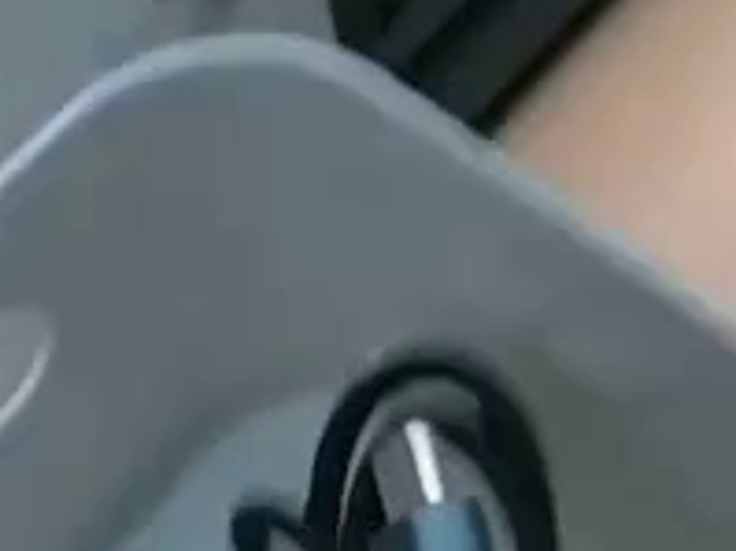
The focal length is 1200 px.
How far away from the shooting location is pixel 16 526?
0.506 ft

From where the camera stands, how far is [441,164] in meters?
0.127

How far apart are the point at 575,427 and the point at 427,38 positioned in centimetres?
7.6

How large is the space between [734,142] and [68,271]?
4.77 inches

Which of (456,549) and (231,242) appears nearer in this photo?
(456,549)

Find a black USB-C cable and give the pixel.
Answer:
(419, 478)

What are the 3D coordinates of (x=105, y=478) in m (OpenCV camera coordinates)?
(-0.037, 0.029, 0.166)

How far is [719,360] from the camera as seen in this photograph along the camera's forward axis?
122 mm

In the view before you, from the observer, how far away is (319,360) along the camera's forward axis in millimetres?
174

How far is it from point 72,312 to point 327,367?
0.156 feet

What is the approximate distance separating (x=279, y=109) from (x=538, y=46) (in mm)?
84

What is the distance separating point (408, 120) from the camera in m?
0.126

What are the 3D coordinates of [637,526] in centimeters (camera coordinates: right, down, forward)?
(3.5, 3.3, 15.5)

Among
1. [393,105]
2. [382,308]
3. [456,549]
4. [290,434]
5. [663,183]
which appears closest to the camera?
[456,549]

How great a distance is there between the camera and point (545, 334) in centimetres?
13.8

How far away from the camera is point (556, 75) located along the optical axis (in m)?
0.214

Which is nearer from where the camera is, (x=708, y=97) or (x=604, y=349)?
(x=604, y=349)

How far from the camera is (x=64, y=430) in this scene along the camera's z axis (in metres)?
0.151
